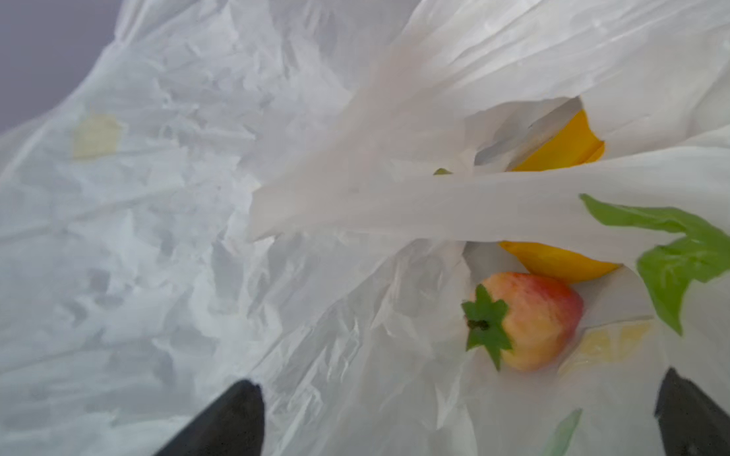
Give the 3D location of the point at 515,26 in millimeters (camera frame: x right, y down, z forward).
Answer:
(43, -55, 117)

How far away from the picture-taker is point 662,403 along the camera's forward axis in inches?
3.65

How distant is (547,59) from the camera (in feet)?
0.39

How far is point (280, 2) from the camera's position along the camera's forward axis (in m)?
0.13

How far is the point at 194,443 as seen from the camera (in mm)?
87

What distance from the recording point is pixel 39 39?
1.831 feet

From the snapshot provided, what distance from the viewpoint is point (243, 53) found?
14.0 centimetres

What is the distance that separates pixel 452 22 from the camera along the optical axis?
0.12 m

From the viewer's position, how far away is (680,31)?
102mm

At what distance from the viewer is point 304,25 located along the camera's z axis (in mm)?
136
